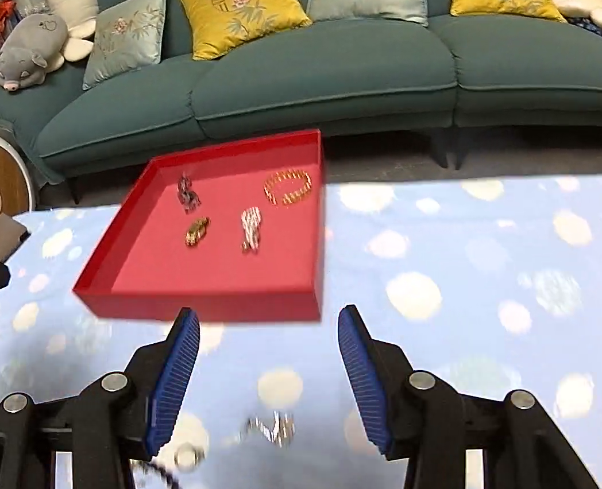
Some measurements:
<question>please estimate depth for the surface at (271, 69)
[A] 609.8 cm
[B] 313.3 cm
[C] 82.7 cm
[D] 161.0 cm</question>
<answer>C</answer>
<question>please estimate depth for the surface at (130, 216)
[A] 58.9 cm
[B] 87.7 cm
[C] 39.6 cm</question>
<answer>C</answer>
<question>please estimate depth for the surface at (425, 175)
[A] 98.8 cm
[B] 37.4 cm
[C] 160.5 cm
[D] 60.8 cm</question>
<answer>A</answer>
